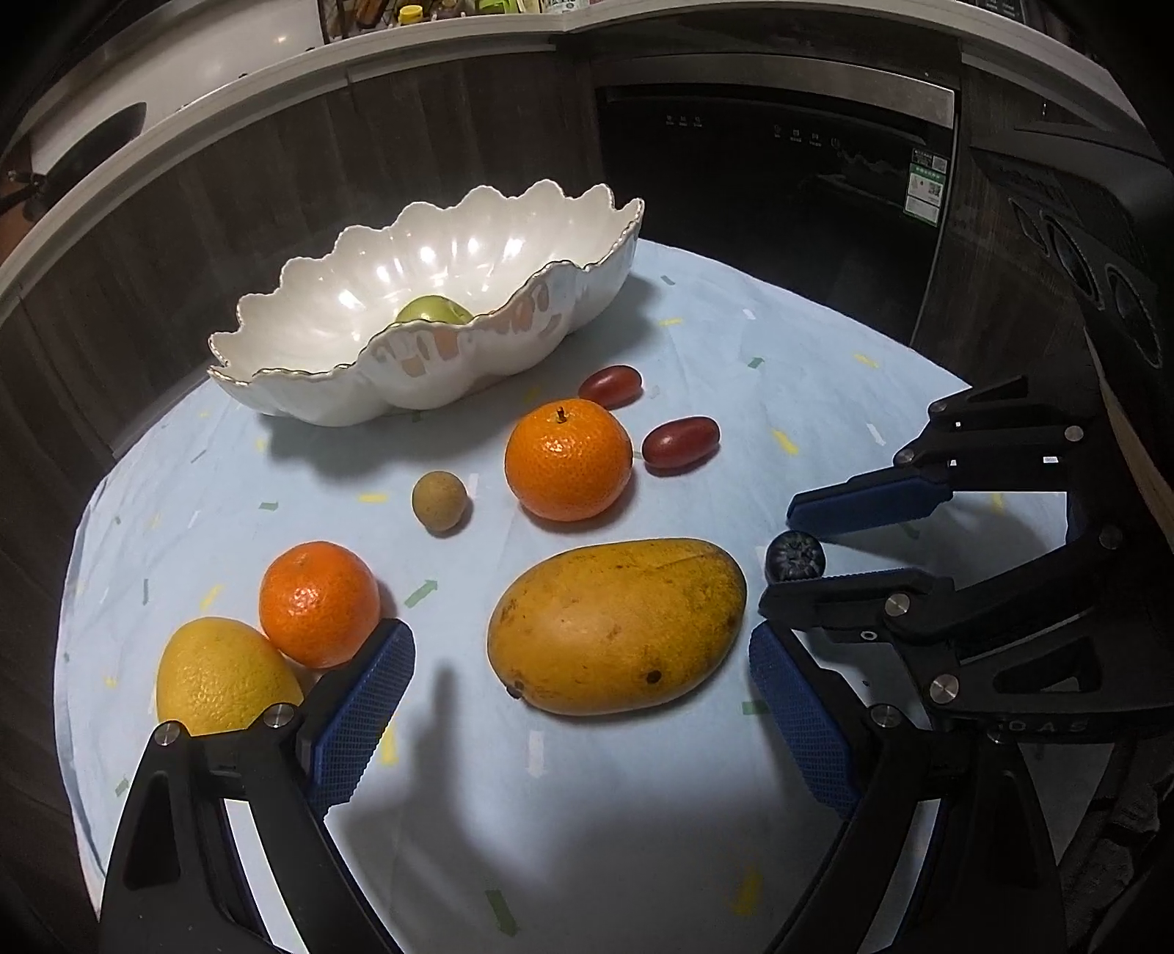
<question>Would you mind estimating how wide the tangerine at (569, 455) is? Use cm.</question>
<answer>4.4 centimeters.</answer>
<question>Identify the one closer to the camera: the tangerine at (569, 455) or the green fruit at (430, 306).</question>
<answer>The tangerine.</answer>
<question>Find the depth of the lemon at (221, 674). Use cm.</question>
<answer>8.9 centimeters.</answer>
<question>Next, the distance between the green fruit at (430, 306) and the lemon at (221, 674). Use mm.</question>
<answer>179 millimeters.</answer>
